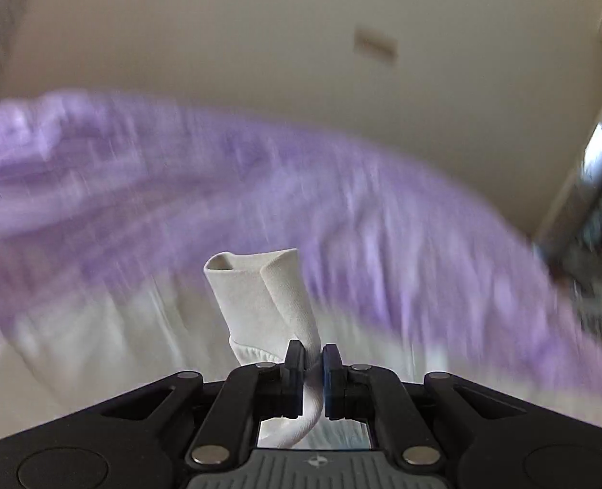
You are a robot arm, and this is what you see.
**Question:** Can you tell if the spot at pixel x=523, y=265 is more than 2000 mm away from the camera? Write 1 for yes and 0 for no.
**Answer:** 0

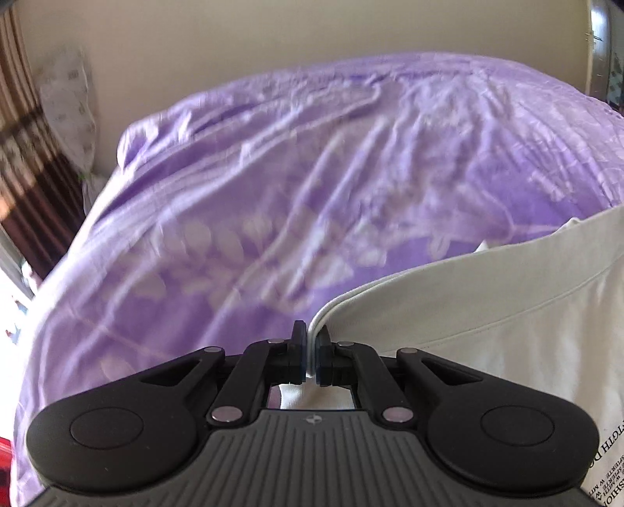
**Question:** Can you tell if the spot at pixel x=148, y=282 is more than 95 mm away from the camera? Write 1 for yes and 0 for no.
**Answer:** 1

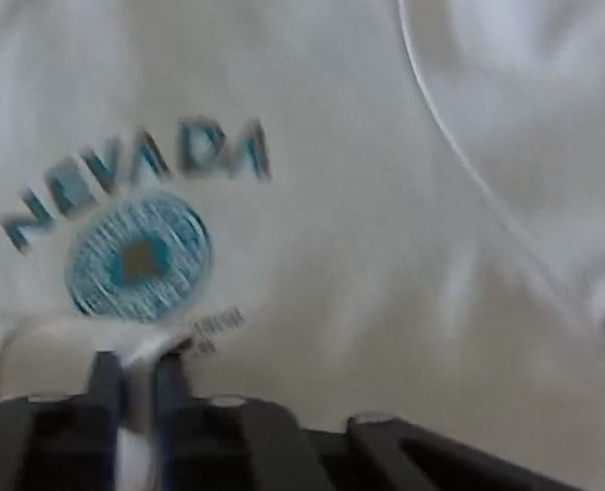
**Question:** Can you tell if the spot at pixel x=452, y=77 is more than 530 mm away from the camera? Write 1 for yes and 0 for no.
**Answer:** 0

